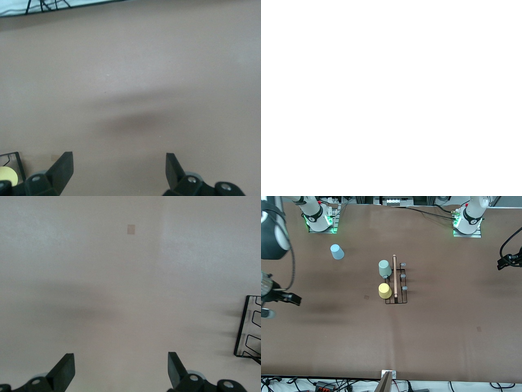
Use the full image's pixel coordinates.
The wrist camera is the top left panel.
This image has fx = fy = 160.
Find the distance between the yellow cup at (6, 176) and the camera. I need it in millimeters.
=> Somewhere near 450 millimeters.
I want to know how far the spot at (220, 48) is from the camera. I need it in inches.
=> Roughly 19.3 inches from the viewpoint.
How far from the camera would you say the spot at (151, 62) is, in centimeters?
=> I'd say 49.3 centimeters.
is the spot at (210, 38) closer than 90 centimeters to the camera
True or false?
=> true
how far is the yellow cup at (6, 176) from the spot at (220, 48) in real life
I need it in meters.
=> Roughly 0.743 meters in a straight line.
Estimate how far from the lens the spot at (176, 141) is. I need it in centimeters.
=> The camera is 51.7 centimeters from the spot at (176, 141).
